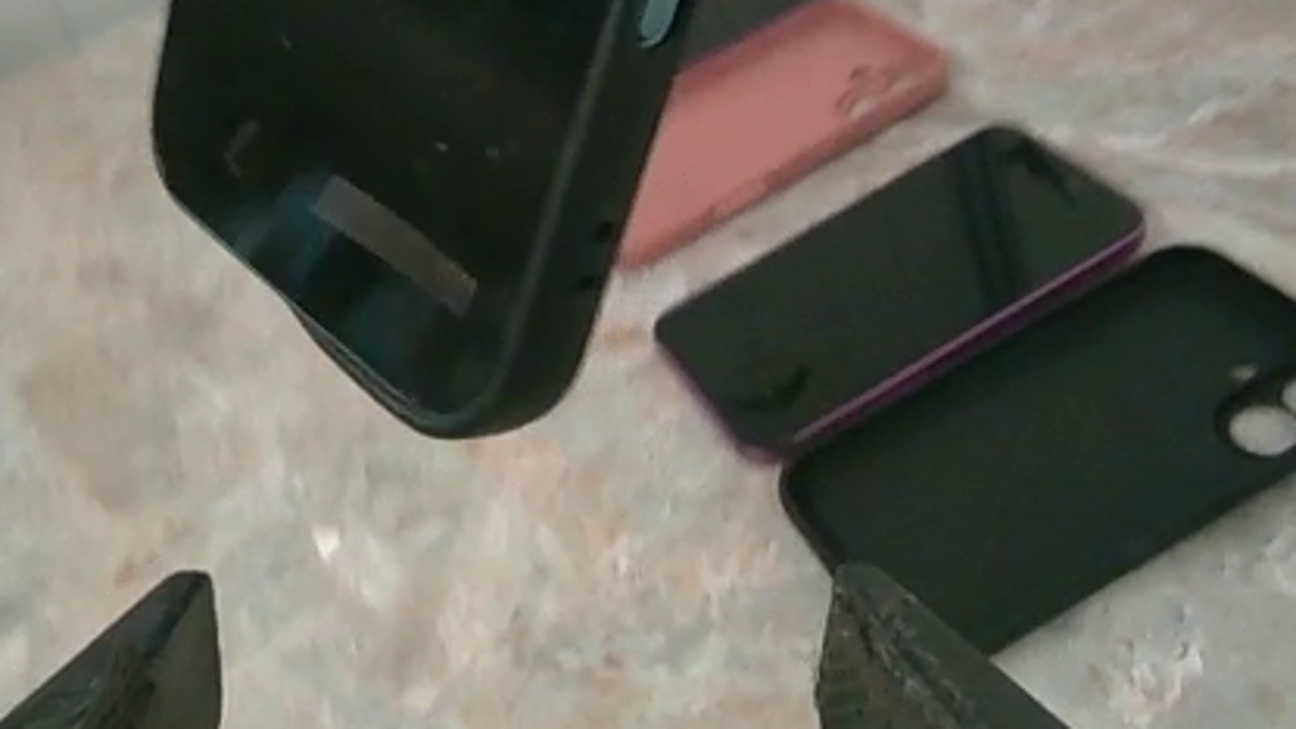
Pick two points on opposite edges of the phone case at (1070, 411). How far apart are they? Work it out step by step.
Actual span ≈ 7.1 cm
Edge pixels: (1025, 335), (1155, 552)
Span in pixels = √((1155 - 1025)² + (552 - 335)²) = 253 px
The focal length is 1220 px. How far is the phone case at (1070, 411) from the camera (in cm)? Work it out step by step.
Distance = focal length · actual span / span in pixels = 1220 · 7.1 / 253 = 34.2 cm
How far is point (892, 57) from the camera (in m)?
0.46
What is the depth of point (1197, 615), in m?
0.29
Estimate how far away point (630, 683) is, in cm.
32.1
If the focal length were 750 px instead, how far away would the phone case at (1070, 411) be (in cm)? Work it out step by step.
Distance = focal length · actual span / span in pixels = 750 · 7.1 / 253 = 21.0 cm
